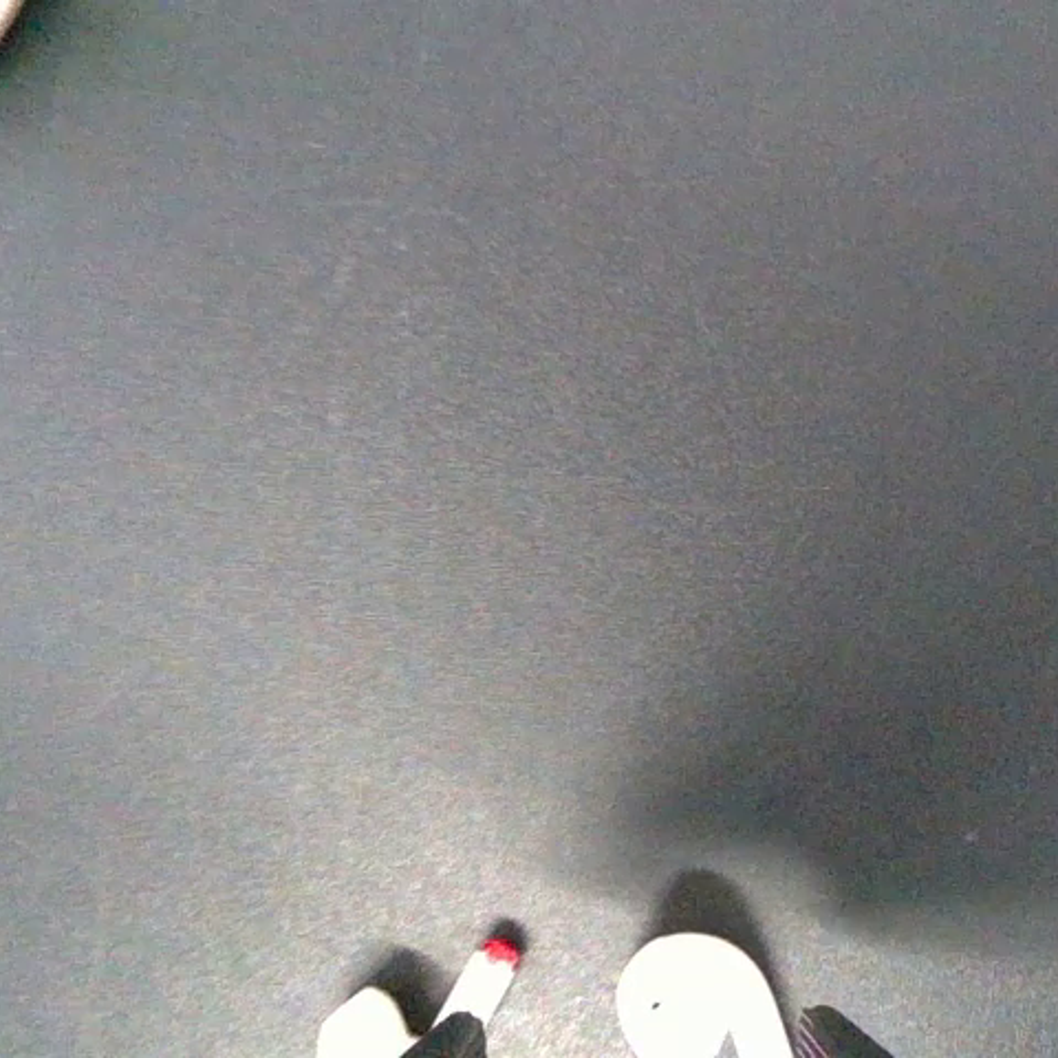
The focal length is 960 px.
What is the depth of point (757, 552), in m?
0.13
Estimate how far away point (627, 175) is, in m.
0.13
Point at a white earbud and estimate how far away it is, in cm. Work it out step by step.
Pixel: (693, 992)
Opposite edges: (618, 995), (772, 995)
Apparent size = 772 - 618 = 154 px
Physical size: about 2.0 cm
Distance from the camera = focal length * physical size / apparent size = 960 * 2.0 / 154 = 12.5 cm
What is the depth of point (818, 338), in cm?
12.9
